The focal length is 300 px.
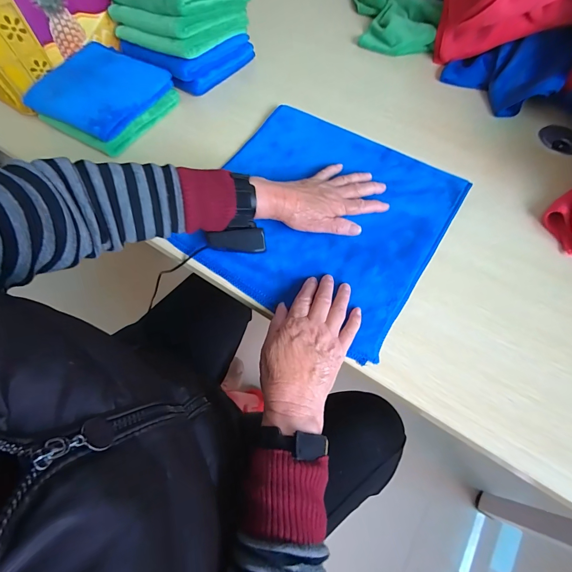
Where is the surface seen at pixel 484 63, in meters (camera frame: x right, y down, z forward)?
(0.366, -0.410, 0.558)

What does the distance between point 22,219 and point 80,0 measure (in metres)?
0.516

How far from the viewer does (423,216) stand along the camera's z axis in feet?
1.383

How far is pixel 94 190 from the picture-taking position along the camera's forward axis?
0.924 feet

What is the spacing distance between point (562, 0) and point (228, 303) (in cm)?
73.9

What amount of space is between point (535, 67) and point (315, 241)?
51.5cm

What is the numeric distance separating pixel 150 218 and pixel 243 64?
45.7 cm

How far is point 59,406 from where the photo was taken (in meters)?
0.145

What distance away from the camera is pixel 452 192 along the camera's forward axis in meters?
0.432

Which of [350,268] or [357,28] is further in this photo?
[357,28]

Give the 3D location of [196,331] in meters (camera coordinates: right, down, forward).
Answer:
(-0.182, 0.093, 0.614)

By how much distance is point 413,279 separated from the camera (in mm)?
380

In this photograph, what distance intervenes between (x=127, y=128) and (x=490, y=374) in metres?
0.604

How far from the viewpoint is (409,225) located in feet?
1.366

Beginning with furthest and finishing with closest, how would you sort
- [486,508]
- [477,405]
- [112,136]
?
1. [486,508]
2. [112,136]
3. [477,405]

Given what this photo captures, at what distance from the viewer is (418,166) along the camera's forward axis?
46.3cm

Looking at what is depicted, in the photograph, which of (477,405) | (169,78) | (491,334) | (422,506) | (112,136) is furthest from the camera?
(422,506)

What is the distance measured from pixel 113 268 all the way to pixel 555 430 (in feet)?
2.111

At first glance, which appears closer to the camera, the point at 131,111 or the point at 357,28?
the point at 131,111

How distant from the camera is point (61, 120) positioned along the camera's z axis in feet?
1.609

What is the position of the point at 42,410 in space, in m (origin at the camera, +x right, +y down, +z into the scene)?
(-0.111, 0.057, 0.138)

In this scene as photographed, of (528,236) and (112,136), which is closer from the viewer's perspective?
(528,236)

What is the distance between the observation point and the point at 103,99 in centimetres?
46.3
